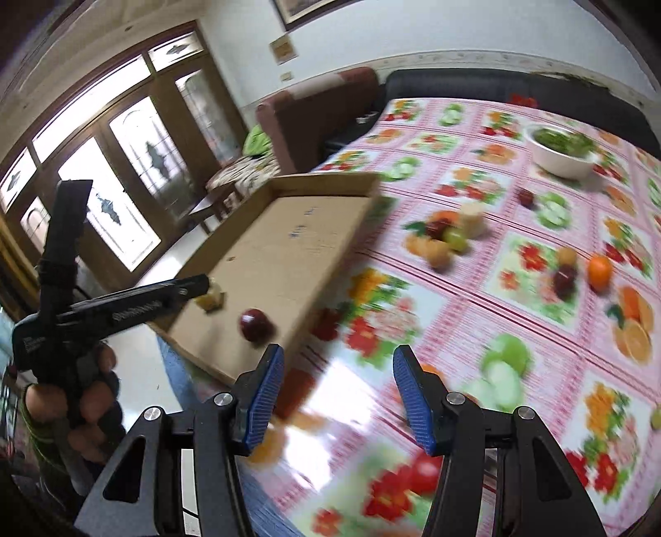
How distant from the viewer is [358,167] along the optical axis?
423mm

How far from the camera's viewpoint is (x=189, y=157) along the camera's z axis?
2416 millimetres

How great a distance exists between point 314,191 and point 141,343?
7.000 feet

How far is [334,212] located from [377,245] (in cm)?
9.1

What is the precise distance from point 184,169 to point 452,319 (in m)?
3.272

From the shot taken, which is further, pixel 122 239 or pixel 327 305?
pixel 122 239

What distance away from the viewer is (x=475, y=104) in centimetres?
40.0

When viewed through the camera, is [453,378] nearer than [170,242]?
Yes

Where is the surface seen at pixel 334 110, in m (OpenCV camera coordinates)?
(-0.016, -1.084, 1.321)

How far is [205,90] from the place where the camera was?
2141 millimetres

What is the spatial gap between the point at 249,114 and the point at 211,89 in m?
0.655

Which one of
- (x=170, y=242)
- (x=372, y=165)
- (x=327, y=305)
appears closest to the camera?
(x=327, y=305)

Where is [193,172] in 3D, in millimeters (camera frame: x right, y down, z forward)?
(-1752, -1372, 2545)

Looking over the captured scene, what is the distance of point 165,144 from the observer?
2110 mm

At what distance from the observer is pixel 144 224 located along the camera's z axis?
2292mm

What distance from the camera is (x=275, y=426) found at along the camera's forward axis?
17.0 cm

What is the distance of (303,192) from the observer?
0.391 meters
